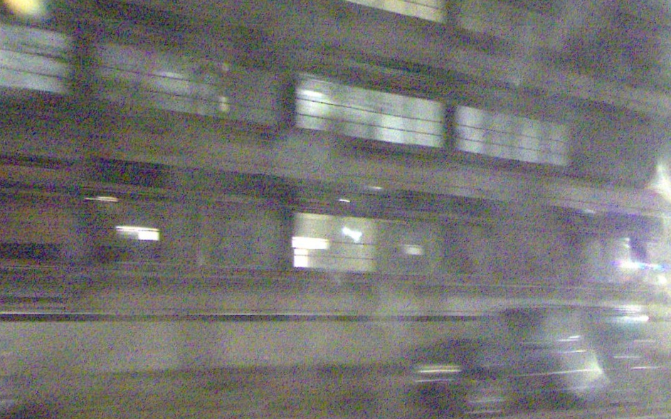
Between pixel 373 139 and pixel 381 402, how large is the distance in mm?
13025

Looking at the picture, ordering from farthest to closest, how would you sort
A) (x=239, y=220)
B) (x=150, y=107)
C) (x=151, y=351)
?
(x=239, y=220)
(x=151, y=351)
(x=150, y=107)

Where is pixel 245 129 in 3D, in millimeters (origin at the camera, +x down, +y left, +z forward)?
(-2202, 2517, 21450)

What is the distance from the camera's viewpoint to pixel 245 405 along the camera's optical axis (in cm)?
834

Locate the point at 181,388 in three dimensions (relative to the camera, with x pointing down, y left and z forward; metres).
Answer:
(2.01, 1.76, 8.37)

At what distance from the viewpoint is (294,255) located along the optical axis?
895 inches

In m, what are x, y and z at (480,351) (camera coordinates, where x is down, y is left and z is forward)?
(1.83, -1.96, 9.20)

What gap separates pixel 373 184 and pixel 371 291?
3419 mm

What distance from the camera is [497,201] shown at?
83.6ft

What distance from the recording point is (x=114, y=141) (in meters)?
21.0

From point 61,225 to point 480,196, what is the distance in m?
13.5

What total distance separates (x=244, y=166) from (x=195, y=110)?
13.5 m

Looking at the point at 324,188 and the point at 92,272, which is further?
the point at 324,188

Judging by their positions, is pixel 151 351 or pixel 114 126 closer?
pixel 151 351

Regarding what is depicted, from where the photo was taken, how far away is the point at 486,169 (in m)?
25.4

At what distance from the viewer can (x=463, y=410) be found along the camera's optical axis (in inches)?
355

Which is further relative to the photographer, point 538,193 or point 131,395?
point 538,193

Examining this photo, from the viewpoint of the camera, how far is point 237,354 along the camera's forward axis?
12.7 metres

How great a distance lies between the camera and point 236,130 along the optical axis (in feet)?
71.7

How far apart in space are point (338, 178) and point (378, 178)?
141 centimetres

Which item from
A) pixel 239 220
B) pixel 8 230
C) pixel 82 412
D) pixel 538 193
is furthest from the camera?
pixel 538 193

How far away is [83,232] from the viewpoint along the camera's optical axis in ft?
68.1

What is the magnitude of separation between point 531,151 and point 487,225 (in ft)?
22.0
